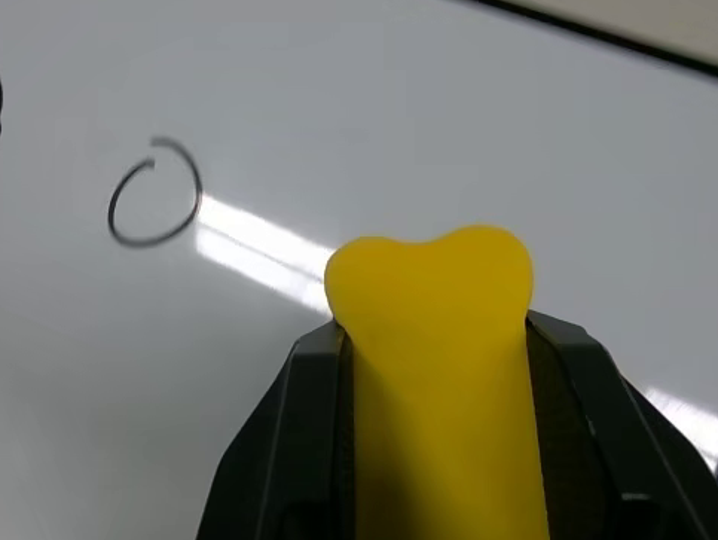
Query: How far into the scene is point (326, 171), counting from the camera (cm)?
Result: 14.4 cm
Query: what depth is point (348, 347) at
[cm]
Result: 9.2 cm
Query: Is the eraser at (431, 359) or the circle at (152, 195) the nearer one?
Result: The eraser
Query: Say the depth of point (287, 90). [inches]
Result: 5.9 in
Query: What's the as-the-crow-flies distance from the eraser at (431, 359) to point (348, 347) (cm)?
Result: 1.3 cm
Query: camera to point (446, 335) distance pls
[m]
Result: 0.092 m
